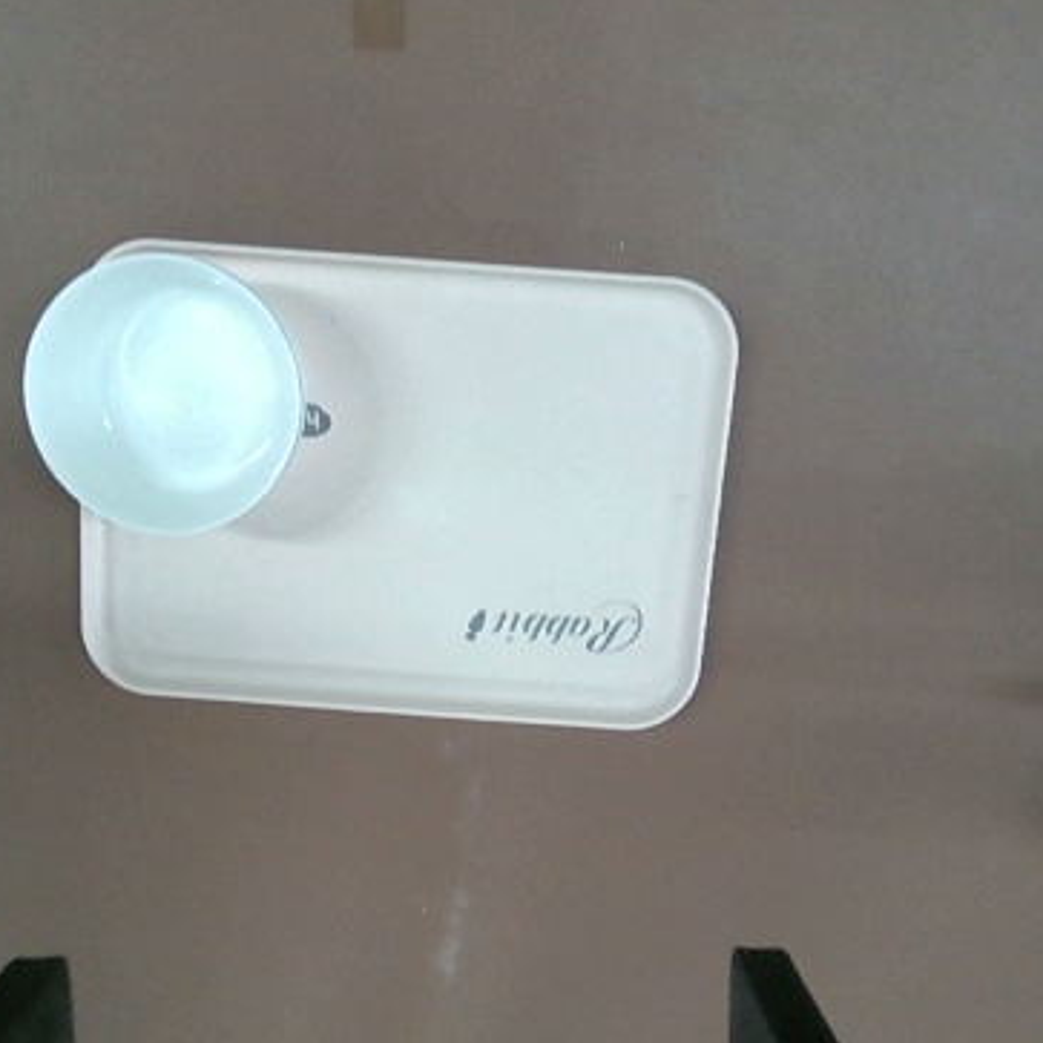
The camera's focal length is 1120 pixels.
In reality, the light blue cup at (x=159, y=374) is 11.7cm wide.
